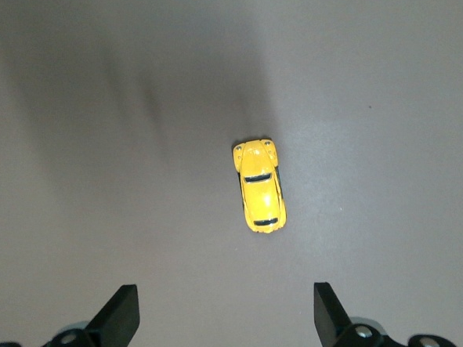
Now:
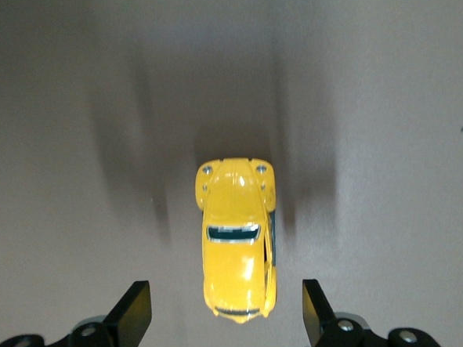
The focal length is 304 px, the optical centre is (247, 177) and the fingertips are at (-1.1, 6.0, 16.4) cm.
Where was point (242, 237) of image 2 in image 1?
[263, 179]
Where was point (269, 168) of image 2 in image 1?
[271, 142]
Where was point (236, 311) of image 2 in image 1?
[265, 220]
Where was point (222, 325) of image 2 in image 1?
[256, 241]
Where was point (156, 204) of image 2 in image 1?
[207, 176]
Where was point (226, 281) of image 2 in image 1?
[257, 203]
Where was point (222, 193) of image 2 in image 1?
[249, 159]
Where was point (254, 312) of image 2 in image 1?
[274, 221]
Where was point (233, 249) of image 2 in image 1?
[259, 185]
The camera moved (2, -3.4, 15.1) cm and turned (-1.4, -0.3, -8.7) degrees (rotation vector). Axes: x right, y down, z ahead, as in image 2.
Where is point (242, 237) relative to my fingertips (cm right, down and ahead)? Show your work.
Same point in image 1: (263, 179)
Lens distortion: small
Without the rotation = (263, 179) rotated by (1.4, 0.3, 8.7) degrees = (265, 174)
Parallax in y = 174 - 237 = -63 px
Pixels from centre = 174 - 177 = -3 px
Depth = (focal length × move down - pixels from centre × move ahead) / parallax = (304 × (-3.4) - (-3) × 15.1) / (-63) = (-1033.6 - (-45.3)) / (-63) = -988.3 / (-63) = 15.7 cm
Right of the camera = (x - centre x) × depth / focal length = (242 - 247) × 15.7 / 304 = -0.3 cm
Down from the camera = (y - centre y) × depth / focal length = (237 - 177) × 15.7 / 304 = 3.1 cm
Offset = (right, down, depth) - fingertips = (-0.3, 3.1, 15.7) - (-1.1, 6.0, 16.4) = (0.8, -2.9, -0.7) cm
Between the fingers? no
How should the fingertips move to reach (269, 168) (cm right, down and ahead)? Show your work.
Same point in image 1: (271, 142)
Lens distortion: small
Without the rotation = (271, 142) rotated by (1.4, 0.3, 8.7) degrees = (278, 139)
Parallax in y = 139 - 168 = -29 px
Pixels from centre = 139 - 177 = -38 px
Depth = (focal length × move down - pixels from centre × move ahead) / parallax = (304 × (-3.4) - (-38) × 15.1) / (-29) = (-1033.6 - (-573.8)) / (-29) = -459.8 / (-29) = 15.9 cm
Right of the camera = (x - centre x) × depth / focal length = (269 - 247) × 15.9 / 304 = 1.2 cm
Down from the camera = (y - centre y) × depth / focal length = (168 - 177) × 15.9 / 304 = -0.5 cm
Offset = (right, down, depth) - fingertips = (1.2, -0.5, 15.9) - (-1.1, 6.0, 16.4) = (2.3, -6.5, -0.5) cm
Between the fingers? no
